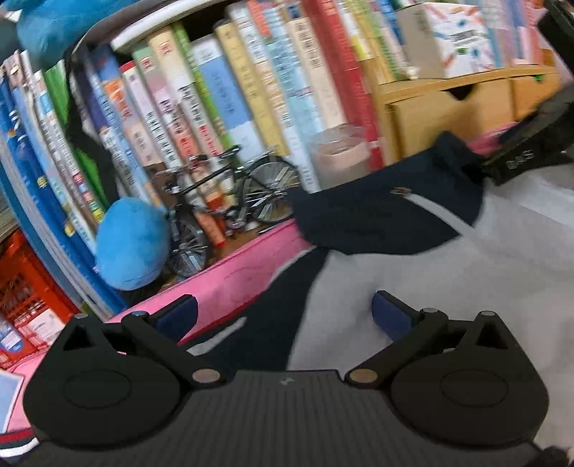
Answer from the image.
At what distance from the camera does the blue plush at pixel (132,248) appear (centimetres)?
18.1

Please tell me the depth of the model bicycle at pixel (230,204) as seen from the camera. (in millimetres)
242

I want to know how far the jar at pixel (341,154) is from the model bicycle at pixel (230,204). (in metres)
0.116

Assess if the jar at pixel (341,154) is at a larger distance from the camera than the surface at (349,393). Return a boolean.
True

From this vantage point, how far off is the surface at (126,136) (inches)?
7.2

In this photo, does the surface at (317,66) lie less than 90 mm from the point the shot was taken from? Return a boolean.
False

